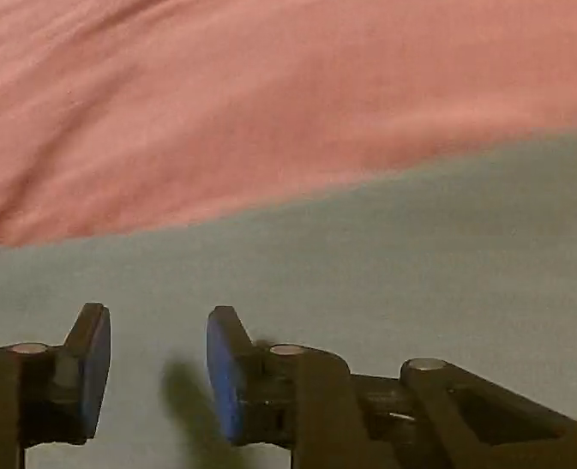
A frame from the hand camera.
From where this photo was taken, how far away is the grey pants seen at [447, 261] in centimetres? Tell me briefly. Answer: Roughly 17.5 cm from the viewpoint.
From where this photo was taken, how far away is the spot at pixel [12, 19] in centimetres? Tell me briefly. Answer: Roughly 47.7 cm from the viewpoint.
From where this photo was taken, how far away is the spot at pixel [33, 284] in centimetres? Tell me briefly. Answer: Roughly 25.0 cm from the viewpoint.
From where this photo was taken, how far away is the spot at pixel [381, 106] in centimetres? Tell me briefly. Answer: Roughly 24.8 cm from the viewpoint.
From where this photo was taken, how far away is the spot at pixel [357, 40] in centimetres? Tell me briefly. Answer: Roughly 27.3 cm from the viewpoint.
